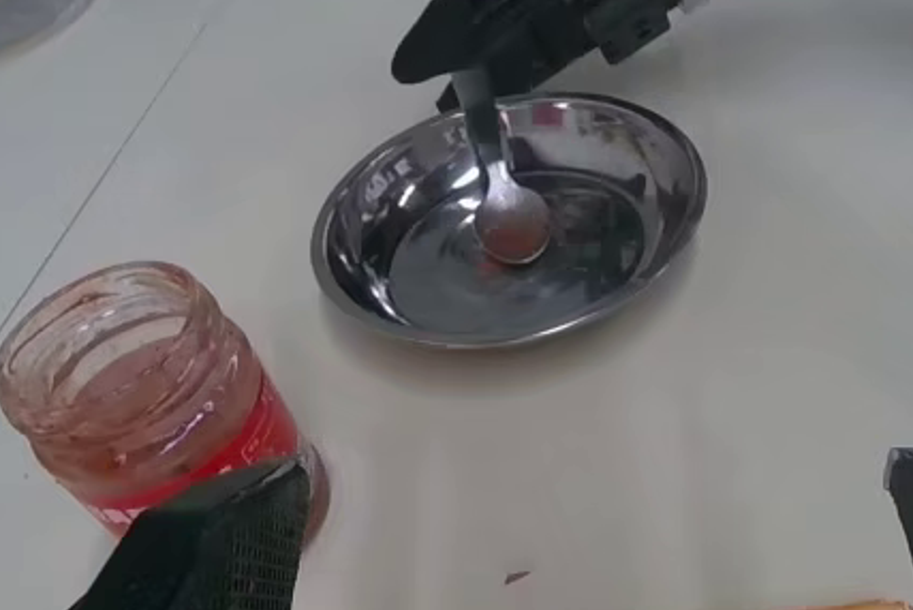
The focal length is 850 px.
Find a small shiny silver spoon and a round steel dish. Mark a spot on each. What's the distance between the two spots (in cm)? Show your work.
Small shiny silver spoon: at (516, 217), depth: about 31.6 cm
Round steel dish: at (400, 262), depth: about 32.0 cm
Offset across the image: about 4.7 cm
Depth offset = 32.0 - 31.6 = 0.4 cm
Total distance = sqrt(offset across the image^2 + depth offset^2) = sqrt(4.7^2 + 0.4^2) = 4.7 cm
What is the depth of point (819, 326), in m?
0.273
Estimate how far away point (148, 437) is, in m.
0.200
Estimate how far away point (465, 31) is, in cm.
31.0
